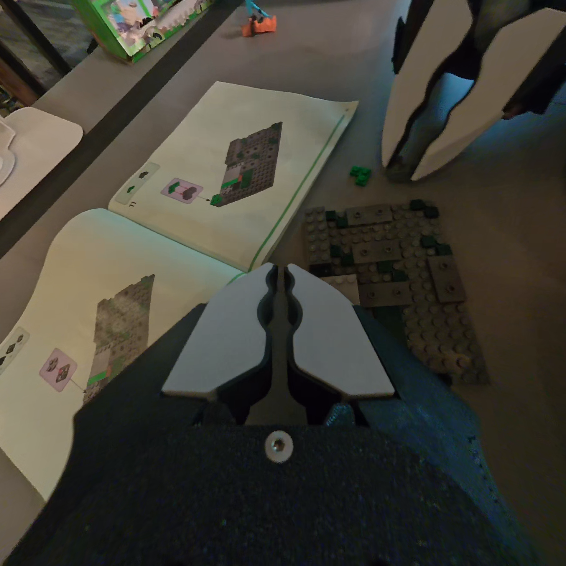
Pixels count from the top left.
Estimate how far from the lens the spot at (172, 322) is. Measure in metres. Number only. 0.163
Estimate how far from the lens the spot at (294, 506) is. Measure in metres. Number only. 0.041
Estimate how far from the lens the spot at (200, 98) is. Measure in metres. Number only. 0.281
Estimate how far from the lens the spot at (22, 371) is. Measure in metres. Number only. 0.189
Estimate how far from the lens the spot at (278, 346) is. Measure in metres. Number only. 0.164
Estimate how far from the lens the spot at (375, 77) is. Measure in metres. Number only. 0.244
